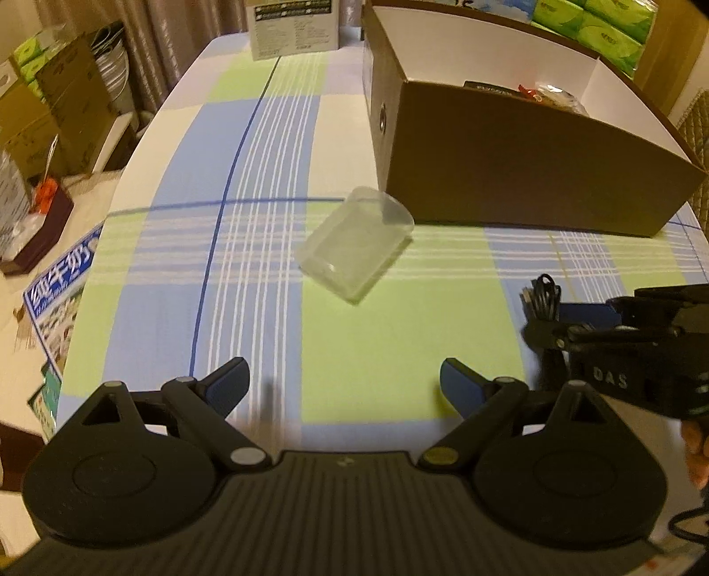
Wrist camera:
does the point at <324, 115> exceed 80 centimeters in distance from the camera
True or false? False.
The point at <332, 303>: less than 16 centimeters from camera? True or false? False.
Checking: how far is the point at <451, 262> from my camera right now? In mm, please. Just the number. 238
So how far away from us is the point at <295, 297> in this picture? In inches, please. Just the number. 8.7
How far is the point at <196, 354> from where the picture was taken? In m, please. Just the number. 0.197
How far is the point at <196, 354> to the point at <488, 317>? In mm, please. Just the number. 200
